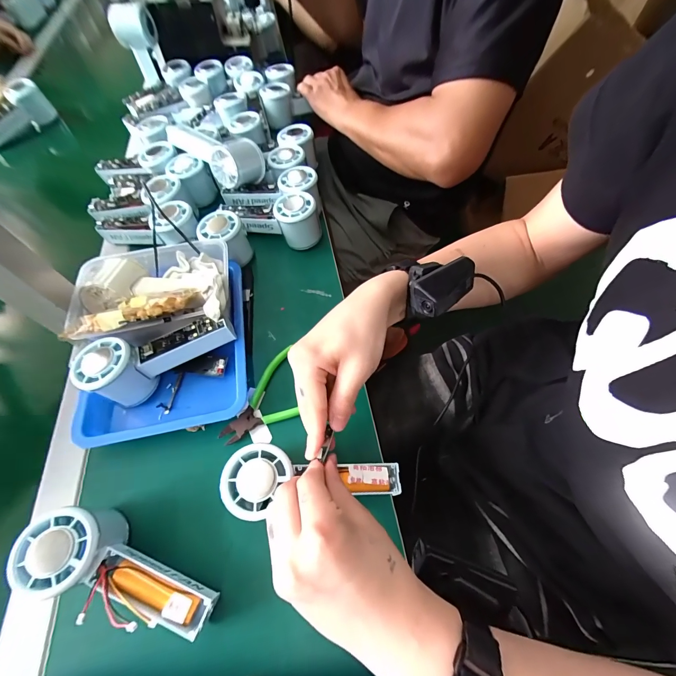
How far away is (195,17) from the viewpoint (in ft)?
2.104

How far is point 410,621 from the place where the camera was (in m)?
0.186

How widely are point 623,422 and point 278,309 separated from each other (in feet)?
1.170

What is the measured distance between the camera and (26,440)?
574 millimetres

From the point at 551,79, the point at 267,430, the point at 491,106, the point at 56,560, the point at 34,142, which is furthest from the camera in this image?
the point at 551,79

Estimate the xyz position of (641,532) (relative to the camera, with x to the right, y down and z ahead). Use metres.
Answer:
(0.230, 0.148, 0.240)

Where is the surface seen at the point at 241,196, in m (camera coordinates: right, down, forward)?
(-0.147, -0.215, 0.482)

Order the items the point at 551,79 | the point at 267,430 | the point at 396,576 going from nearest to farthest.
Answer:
the point at 396,576 < the point at 267,430 < the point at 551,79

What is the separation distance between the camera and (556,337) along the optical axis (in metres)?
0.356

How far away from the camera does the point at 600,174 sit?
9.93 inches

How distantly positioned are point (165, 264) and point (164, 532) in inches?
12.17

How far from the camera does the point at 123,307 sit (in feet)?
1.142

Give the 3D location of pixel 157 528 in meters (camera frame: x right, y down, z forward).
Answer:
(-0.169, 0.178, 0.298)

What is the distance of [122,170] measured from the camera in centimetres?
51.2

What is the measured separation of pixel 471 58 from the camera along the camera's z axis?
1.223 feet

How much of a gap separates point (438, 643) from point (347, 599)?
5.9cm

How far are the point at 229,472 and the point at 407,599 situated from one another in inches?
6.13

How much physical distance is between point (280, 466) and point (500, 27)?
1.734 ft

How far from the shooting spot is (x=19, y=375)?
47.4cm

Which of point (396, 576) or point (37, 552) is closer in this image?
point (396, 576)

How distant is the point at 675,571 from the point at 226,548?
34.6 centimetres

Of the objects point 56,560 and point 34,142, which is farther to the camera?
point 34,142

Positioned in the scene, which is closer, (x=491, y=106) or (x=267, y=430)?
(x=267, y=430)
